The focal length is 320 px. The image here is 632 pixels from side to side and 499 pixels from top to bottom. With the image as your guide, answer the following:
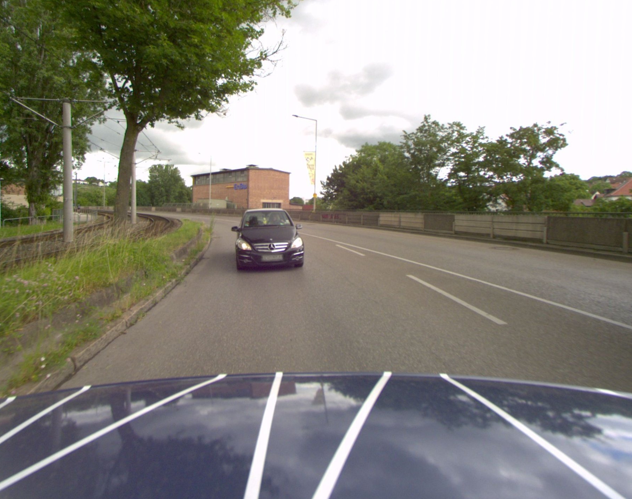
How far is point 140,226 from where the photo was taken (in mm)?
24745

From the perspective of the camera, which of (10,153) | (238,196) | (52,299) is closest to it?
(52,299)

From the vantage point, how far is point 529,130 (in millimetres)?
20652

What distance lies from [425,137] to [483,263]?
20.7 m

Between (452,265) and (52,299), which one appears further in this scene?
(452,265)

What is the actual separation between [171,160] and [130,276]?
2506cm

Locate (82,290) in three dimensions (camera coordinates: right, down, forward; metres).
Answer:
(-3.21, 0.58, 4.17)

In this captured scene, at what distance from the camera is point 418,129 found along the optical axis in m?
26.6

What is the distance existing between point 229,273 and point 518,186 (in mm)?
18146

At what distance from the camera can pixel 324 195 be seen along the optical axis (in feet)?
139

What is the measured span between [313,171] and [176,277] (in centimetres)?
2697

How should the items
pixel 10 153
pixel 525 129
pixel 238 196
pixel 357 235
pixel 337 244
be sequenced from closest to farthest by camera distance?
pixel 337 244 → pixel 357 235 → pixel 525 129 → pixel 10 153 → pixel 238 196

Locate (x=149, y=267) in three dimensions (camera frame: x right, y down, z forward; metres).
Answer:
(-3.45, 0.38, 6.35)

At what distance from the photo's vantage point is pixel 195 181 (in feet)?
240

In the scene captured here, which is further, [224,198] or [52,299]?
[224,198]

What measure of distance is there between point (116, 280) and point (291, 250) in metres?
4.16

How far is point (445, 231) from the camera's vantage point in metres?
15.8

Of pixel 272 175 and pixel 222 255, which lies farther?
pixel 272 175

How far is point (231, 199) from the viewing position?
6382 centimetres

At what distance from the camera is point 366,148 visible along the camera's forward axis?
47063 mm

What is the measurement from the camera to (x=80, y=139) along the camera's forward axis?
2577 centimetres

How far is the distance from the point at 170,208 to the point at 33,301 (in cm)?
6548

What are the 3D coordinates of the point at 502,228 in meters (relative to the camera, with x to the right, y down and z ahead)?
(6.85, -0.87, 12.78)
